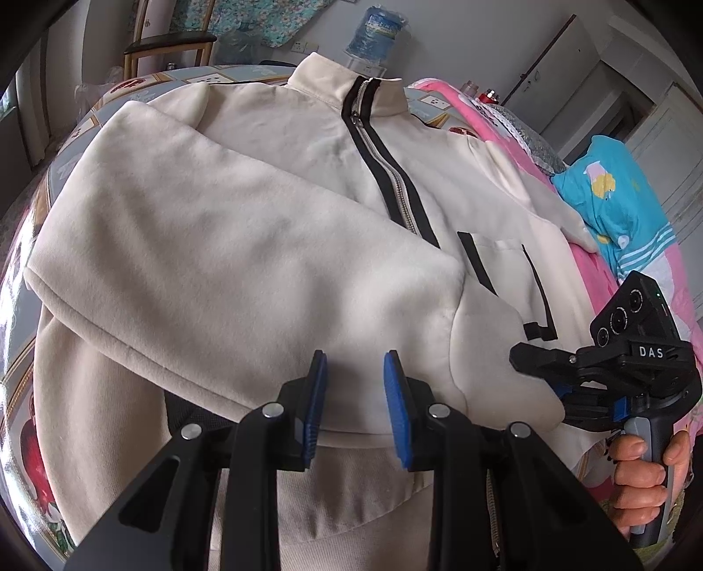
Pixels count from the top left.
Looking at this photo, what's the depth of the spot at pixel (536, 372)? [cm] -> about 12.5 centimetres
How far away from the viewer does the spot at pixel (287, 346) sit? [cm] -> about 11.8 centimetres
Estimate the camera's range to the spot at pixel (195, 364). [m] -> about 0.096 metres
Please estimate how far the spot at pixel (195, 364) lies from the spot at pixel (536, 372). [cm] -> about 17.6 centimetres
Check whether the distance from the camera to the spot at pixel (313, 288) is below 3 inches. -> no
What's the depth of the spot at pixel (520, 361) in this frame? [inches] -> about 5.1 inches
